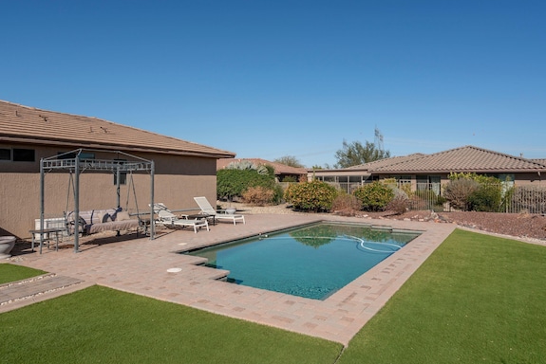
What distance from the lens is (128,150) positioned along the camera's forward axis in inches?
613

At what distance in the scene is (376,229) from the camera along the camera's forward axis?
16969mm

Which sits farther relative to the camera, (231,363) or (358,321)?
(358,321)

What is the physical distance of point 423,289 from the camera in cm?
710

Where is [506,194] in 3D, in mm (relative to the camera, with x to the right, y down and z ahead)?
(13112, 725, 20712)

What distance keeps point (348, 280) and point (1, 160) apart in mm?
11240

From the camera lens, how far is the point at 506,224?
16965 millimetres

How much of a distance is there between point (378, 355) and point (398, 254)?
259 inches

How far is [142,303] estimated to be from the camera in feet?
20.2

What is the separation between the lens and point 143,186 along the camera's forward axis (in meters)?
16.6

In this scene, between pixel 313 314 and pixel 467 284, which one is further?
pixel 467 284

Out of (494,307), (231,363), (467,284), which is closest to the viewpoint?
(231,363)

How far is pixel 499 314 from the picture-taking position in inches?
227

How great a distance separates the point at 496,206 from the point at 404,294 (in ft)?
56.1

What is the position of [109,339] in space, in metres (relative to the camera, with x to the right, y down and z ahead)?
(-2.11, 2.04, 4.74)

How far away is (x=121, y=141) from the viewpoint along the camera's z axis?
612 inches

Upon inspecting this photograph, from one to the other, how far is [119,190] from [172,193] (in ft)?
10.6

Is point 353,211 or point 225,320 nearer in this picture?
point 225,320

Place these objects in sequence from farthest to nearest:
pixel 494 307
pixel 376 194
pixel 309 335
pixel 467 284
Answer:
pixel 376 194
pixel 467 284
pixel 494 307
pixel 309 335

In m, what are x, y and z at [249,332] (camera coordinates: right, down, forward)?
(-0.32, 2.04, 4.97)

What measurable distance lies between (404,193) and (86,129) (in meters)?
18.0

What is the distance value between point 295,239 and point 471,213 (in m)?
10.9

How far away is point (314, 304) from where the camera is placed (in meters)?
6.19
